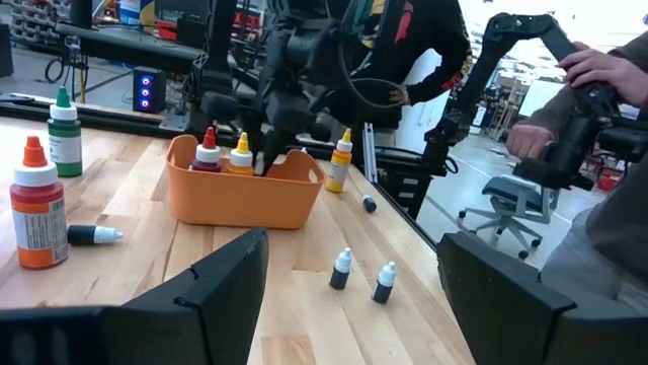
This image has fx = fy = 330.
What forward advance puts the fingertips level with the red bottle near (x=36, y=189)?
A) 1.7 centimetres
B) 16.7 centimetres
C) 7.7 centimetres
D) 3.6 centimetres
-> B) 16.7 centimetres
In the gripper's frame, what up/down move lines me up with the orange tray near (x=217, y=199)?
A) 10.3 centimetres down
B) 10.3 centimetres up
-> A) 10.3 centimetres down
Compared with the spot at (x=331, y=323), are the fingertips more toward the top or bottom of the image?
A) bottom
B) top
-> B) top
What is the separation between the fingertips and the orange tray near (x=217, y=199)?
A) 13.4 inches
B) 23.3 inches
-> A) 13.4 inches
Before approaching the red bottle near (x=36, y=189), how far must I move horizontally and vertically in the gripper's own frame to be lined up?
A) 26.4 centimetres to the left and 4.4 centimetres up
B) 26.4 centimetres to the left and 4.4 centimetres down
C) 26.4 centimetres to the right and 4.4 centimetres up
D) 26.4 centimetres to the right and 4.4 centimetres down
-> B) 26.4 centimetres to the left and 4.4 centimetres down
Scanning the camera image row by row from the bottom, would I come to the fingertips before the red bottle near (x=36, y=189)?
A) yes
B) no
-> A) yes
